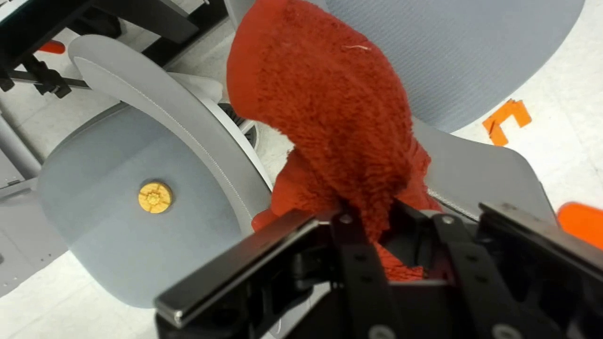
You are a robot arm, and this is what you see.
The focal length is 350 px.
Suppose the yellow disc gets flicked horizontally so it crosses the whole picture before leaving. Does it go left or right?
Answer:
right
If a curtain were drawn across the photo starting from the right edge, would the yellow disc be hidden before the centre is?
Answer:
no
